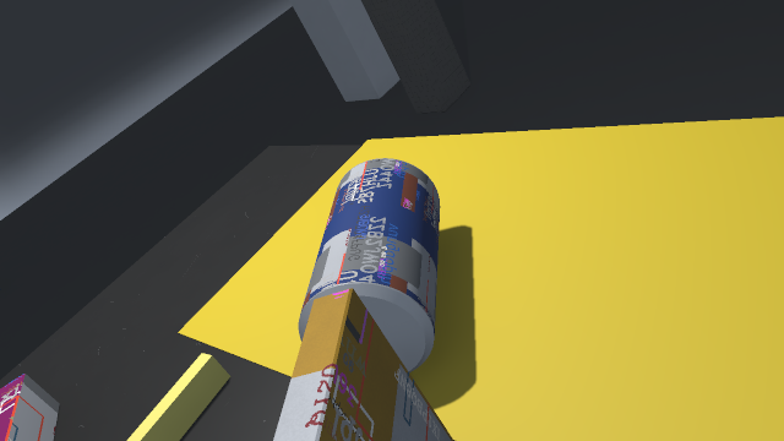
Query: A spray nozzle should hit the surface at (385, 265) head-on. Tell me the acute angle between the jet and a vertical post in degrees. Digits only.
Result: 40
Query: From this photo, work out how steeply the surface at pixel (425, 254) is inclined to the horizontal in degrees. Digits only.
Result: 81
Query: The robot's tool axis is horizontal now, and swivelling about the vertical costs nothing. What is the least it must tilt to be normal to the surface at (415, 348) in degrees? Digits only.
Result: 0
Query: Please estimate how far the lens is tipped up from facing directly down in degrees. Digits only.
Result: 61
